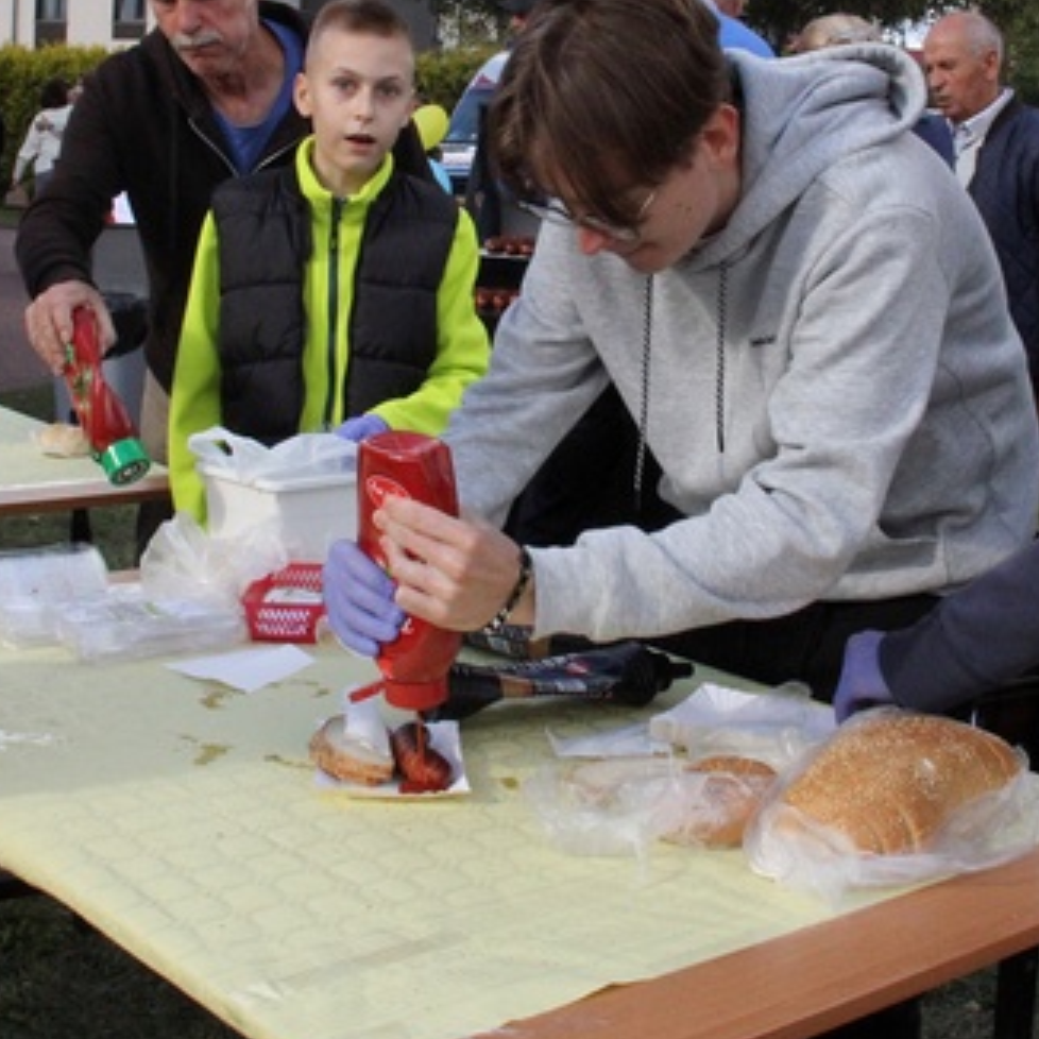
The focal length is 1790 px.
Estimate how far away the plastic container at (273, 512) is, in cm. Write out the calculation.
Opposite edges: (208, 515), (356, 515)
True size ≈ 19.9 cm
Size in the image = 356 - 208 = 148 px
Depth = focal length · true size / size in the image = 1790 · 19.9 / 148 = 240.7 cm
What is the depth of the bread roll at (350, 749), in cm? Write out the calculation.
Opposite edges: (309, 751), (391, 751)
True size ≈ 8.0 cm
Size in the image = 391 - 309 = 82 px
Depth = focal length · true size / size in the image = 1790 · 8.0 / 82 = 174.6 cm
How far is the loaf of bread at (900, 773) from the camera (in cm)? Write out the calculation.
Opposite edges: (778, 803), (1024, 762)
True size ≈ 21.8 cm
Size in the image = √((1024 - 778)² + (803 - 762)²) = 249 px
Depth = focal length · true size / size in the image = 1790 · 21.8 / 249 = 156.7 cm
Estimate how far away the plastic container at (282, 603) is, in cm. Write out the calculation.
Opposite edges: (239, 603), (324, 603)
True size ≈ 10.8 cm
Size in the image = 324 - 239 = 85 px
Depth = focal length · true size / size in the image = 1790 · 10.8 / 85 = 227.4 cm
